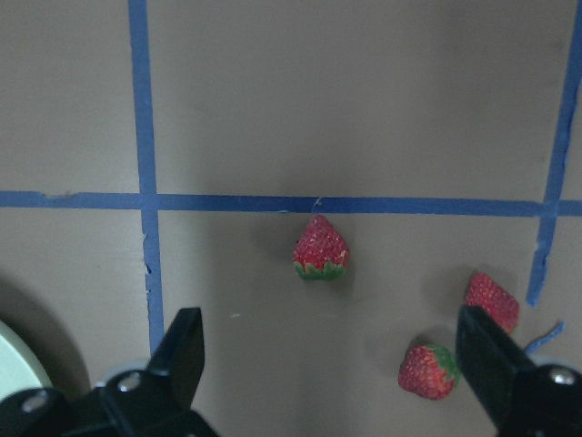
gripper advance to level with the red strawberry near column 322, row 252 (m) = 0.07
